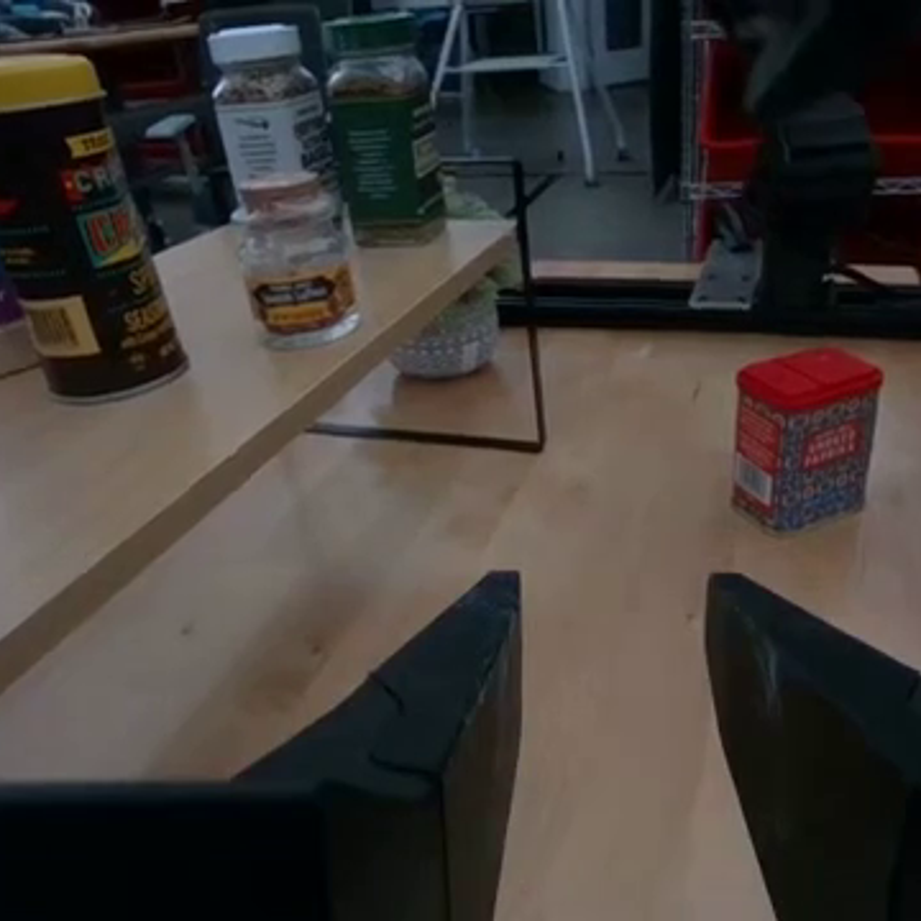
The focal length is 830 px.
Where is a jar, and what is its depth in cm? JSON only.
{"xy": [295, 246], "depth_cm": 31.0}
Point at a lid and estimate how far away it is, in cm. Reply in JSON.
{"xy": [29, 80], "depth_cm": 24.6}
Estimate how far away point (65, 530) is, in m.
0.220
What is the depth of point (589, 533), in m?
0.453
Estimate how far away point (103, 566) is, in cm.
20.8
